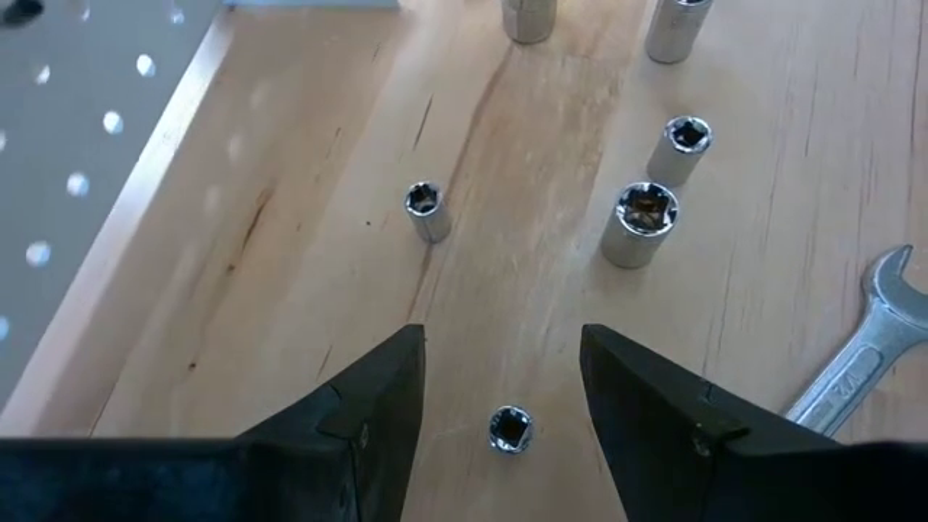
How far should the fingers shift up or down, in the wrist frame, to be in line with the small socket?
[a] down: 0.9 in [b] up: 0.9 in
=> a
